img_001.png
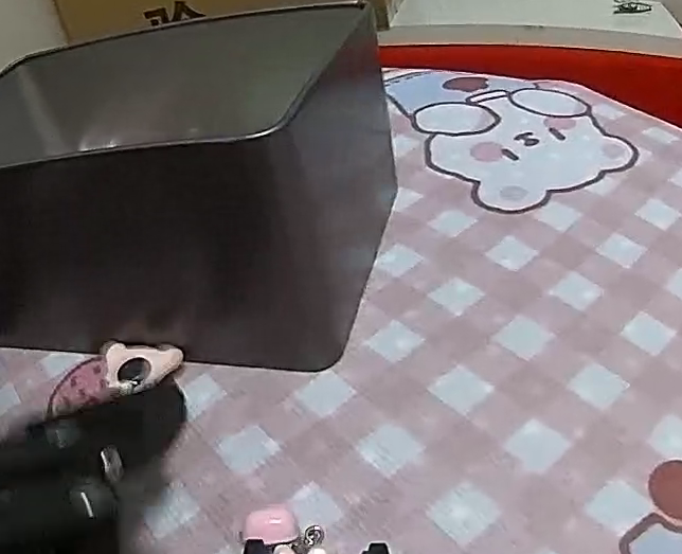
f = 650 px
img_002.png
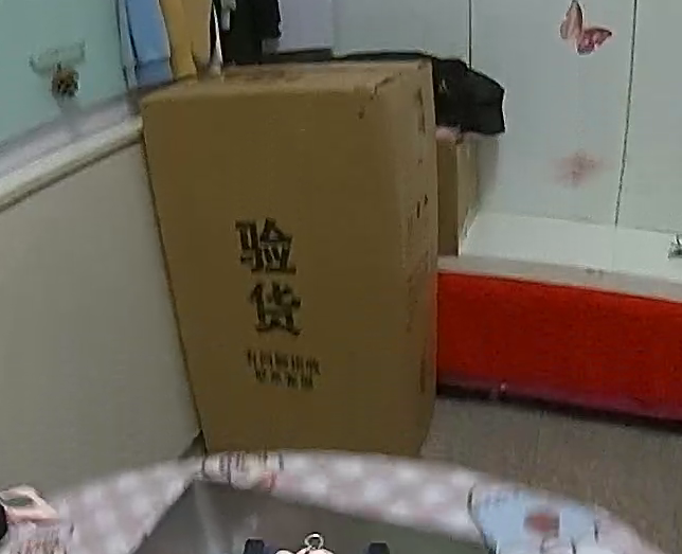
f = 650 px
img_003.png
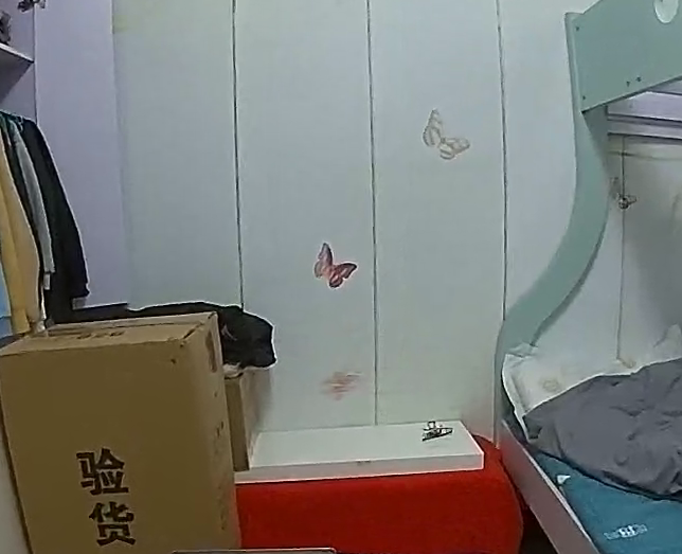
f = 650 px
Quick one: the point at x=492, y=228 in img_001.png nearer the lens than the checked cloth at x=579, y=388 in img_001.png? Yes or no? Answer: no
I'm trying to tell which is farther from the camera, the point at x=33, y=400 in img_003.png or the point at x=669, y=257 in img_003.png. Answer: the point at x=669, y=257 in img_003.png
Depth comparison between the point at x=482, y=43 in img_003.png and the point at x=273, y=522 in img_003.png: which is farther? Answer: the point at x=482, y=43 in img_003.png
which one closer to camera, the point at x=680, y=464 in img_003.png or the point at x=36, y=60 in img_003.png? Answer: the point at x=680, y=464 in img_003.png
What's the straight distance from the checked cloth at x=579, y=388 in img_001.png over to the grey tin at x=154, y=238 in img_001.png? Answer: 108 mm
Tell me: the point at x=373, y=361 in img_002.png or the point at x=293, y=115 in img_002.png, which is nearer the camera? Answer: the point at x=293, y=115 in img_002.png
